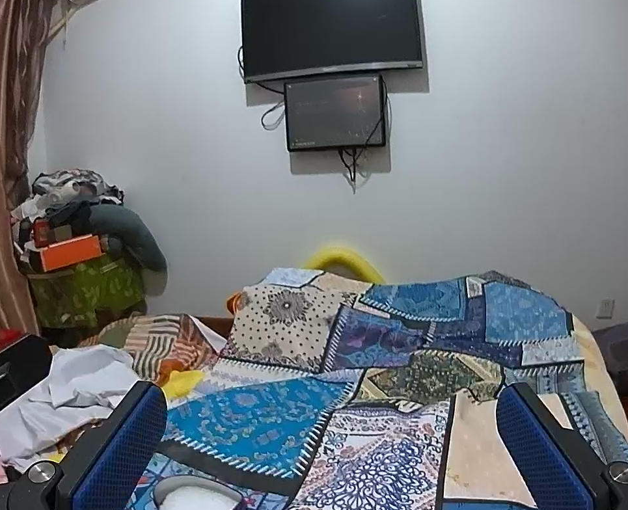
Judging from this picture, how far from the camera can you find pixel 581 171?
4.545ft

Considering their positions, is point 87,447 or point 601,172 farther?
point 601,172

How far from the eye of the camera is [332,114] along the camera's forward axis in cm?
151.2

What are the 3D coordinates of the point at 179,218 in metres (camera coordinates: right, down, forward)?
(-0.644, -0.181, 1.856)

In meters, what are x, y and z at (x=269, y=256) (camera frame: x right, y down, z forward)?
(-0.202, 0.007, 1.801)

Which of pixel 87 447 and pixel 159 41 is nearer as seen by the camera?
pixel 87 447

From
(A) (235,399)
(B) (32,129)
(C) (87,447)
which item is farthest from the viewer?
(B) (32,129)

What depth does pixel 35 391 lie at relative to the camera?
77.0cm

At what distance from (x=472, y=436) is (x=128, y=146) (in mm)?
1972

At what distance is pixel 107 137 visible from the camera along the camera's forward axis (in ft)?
6.074

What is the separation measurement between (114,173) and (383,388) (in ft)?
6.030

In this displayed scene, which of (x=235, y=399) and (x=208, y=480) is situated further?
(x=235, y=399)

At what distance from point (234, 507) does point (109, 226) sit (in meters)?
1.597

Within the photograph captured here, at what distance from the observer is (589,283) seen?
1.483m

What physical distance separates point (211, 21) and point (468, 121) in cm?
122.3

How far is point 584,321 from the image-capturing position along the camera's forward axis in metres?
1.525

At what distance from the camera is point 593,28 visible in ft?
3.971

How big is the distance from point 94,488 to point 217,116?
1808 millimetres

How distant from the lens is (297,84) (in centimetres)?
151.6

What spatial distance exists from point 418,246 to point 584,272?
2.556ft

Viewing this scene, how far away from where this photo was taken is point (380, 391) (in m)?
0.601

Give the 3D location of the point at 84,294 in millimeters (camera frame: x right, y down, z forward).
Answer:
(-984, 156, 1515)

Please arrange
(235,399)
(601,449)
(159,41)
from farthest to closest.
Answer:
1. (159,41)
2. (235,399)
3. (601,449)
